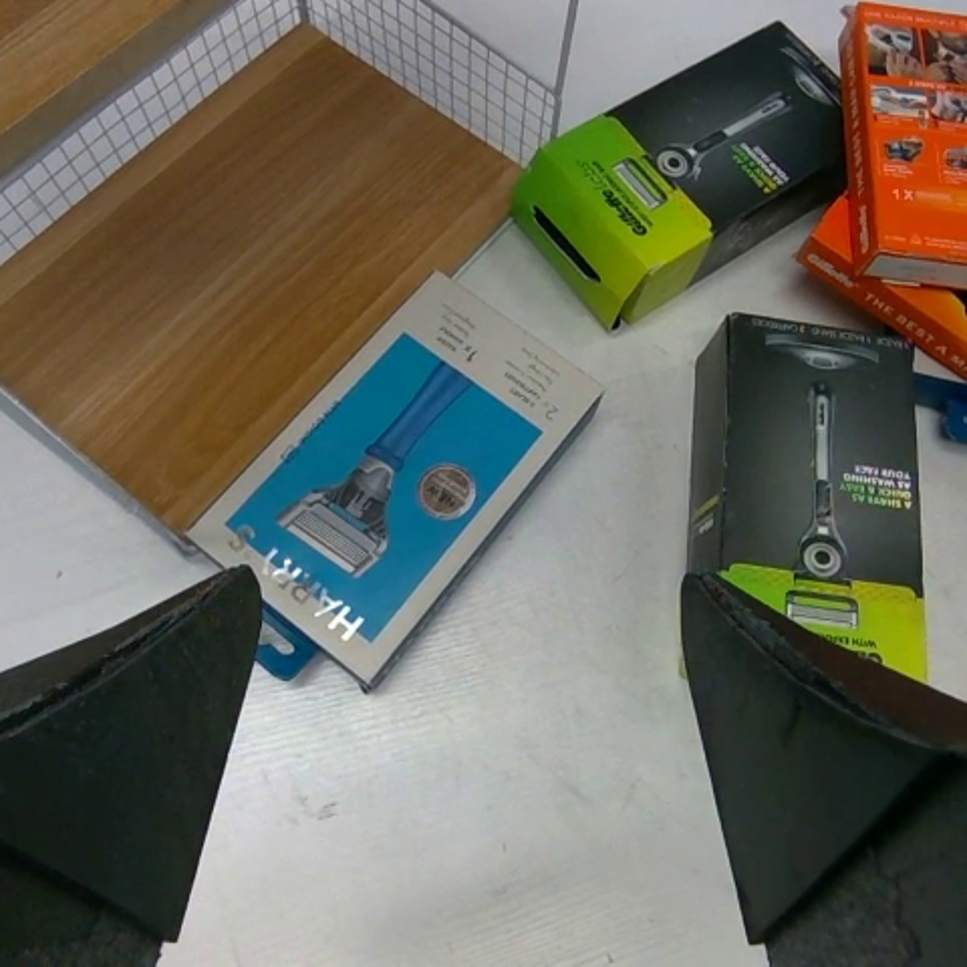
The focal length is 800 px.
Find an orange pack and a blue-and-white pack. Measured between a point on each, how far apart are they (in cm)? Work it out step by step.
Orange pack: pixel (953, 186), depth ≈ 39.8 cm
Blue-and-white pack: pixel (357, 518), depth ≈ 37.5 cm
Offset in the image plane ≈ 34.2 cm
Depth offset = 39.8 − 37.5 = 2.3 cm
Straight-line distance = √(offset in the image plane² + depth offset²) = √(34.2² + 2.3²) = 34.3 cm
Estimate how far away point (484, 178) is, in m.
0.466
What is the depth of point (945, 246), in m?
0.385
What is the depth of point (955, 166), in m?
0.403
